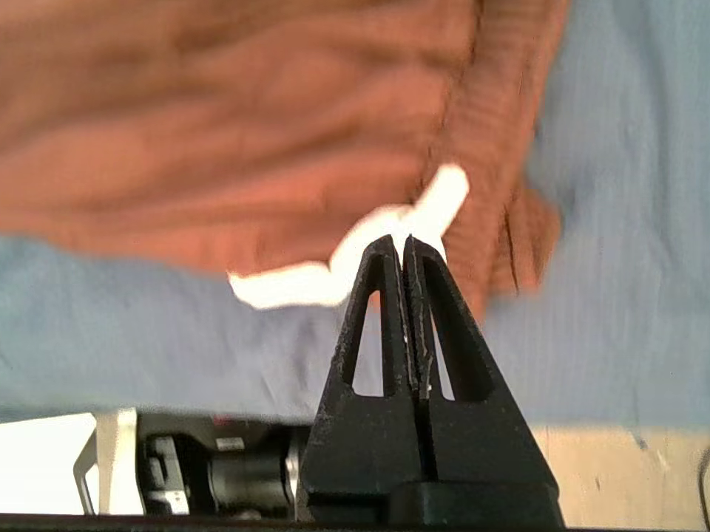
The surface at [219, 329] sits 288 millimeters from the camera.
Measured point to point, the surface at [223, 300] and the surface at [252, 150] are 107 millimeters apart.
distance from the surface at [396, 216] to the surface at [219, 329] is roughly 158 millimeters
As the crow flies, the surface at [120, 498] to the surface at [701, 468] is 996 millimeters.
